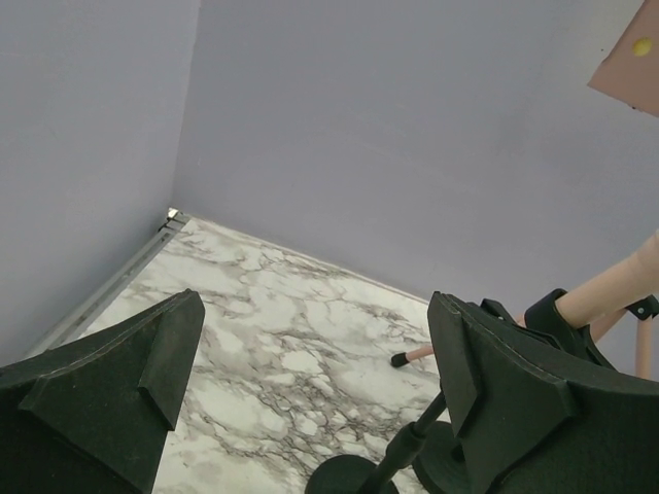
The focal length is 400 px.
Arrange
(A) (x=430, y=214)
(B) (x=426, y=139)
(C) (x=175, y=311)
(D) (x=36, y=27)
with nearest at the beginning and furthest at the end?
(C) (x=175, y=311) < (D) (x=36, y=27) < (B) (x=426, y=139) < (A) (x=430, y=214)

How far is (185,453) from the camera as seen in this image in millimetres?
408

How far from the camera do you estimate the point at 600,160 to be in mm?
641

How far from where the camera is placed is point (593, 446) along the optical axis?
6.1 cm

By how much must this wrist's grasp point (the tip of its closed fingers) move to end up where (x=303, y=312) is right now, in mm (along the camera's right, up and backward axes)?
(-41, -77, -497)

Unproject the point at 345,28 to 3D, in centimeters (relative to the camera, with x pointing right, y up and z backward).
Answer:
(1.9, 33.2, -59.4)

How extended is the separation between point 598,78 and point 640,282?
1.110 feet

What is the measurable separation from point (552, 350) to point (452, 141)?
0.617m

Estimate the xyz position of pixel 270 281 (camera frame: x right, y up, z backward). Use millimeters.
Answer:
(-105, -49, -681)

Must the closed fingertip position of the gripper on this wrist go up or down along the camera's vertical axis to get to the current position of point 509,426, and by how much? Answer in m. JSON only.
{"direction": "down", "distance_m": 0.020}

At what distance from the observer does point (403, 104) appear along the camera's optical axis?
0.637 m

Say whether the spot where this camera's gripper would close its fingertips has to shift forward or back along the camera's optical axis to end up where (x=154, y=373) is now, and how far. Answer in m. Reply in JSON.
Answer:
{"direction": "back", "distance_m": 0.037}

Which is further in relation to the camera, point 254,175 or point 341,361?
point 254,175

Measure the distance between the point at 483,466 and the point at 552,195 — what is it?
0.682 m

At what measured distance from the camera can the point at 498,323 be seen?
109 mm

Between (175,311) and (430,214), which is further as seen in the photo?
(430,214)

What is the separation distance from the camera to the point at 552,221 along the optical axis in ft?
2.302

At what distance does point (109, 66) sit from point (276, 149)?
30.0 cm

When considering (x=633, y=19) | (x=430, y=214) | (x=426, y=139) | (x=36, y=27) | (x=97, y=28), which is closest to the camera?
(x=36, y=27)

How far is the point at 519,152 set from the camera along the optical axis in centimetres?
65.1

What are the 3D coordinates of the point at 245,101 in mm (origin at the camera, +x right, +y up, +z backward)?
(-144, 249, -664)

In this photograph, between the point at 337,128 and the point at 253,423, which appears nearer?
the point at 253,423

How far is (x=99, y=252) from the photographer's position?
21.80 inches

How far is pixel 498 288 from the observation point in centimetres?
78.2

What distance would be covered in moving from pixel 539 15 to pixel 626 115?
0.675 ft

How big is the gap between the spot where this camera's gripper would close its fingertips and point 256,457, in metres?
0.354

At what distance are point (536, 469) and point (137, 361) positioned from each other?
9.5cm
